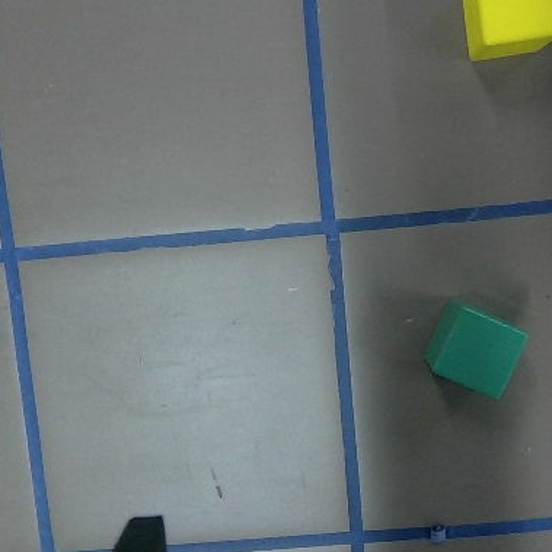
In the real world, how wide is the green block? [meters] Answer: 0.058
